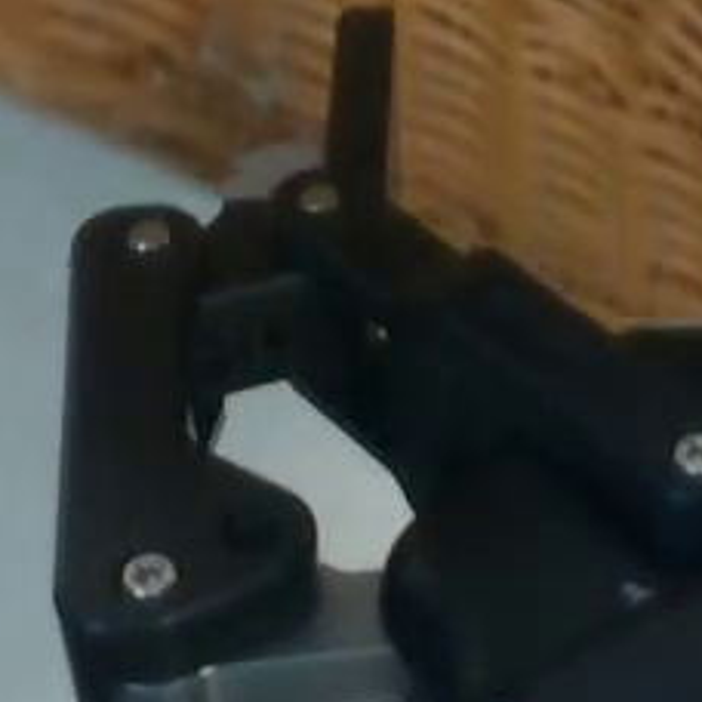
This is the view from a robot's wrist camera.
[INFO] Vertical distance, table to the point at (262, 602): 199 millimetres
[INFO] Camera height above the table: 298 millimetres
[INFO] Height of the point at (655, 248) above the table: 41 millimetres
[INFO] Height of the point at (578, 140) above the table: 29 millimetres
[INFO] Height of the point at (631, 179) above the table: 31 millimetres
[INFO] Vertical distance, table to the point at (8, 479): 0 millimetres
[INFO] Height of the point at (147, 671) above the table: 203 millimetres
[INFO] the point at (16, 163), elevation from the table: 0 millimetres
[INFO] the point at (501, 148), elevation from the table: 39 millimetres
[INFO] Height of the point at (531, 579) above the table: 204 millimetres
